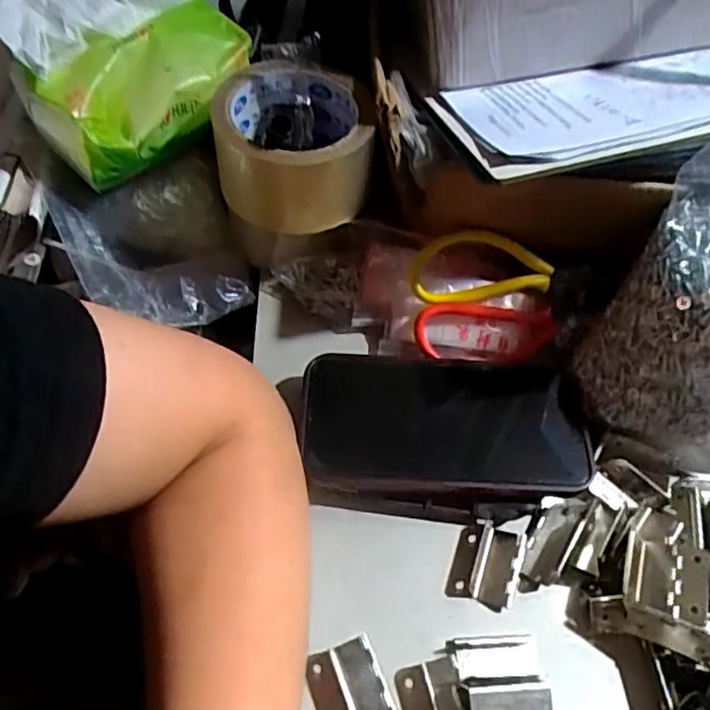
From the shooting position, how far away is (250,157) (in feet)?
1.111

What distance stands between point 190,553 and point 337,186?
0.708 feet

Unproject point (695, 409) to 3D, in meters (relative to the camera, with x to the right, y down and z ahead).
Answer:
(0.182, 0.029, 0.333)

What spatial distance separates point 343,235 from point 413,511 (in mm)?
179

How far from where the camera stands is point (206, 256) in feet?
1.425

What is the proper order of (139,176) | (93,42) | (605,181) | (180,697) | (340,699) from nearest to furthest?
(180,697), (340,699), (605,181), (93,42), (139,176)

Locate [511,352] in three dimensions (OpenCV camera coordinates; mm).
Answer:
(98, -2, 389)

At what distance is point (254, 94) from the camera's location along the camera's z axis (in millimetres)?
371

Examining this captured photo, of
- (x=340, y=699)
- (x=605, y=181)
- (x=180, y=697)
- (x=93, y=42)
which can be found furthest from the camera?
(x=93, y=42)

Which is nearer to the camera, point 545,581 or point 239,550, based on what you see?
point 239,550

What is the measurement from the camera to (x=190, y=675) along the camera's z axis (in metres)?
0.248

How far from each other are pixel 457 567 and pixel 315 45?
29.6cm

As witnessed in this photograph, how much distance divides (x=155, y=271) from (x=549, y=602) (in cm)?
31.6

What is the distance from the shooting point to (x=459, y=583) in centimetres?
33.3

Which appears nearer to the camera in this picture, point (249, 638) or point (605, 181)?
point (249, 638)

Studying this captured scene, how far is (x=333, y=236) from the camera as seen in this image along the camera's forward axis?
16.07 inches

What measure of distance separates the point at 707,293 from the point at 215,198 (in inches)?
12.20

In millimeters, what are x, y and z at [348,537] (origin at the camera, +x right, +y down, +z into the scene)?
(-4, 101, 345)

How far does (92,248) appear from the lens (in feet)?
1.307

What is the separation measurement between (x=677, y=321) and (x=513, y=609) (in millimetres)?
172

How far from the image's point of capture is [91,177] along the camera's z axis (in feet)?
1.257

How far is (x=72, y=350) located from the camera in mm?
232

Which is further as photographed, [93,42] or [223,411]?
[93,42]
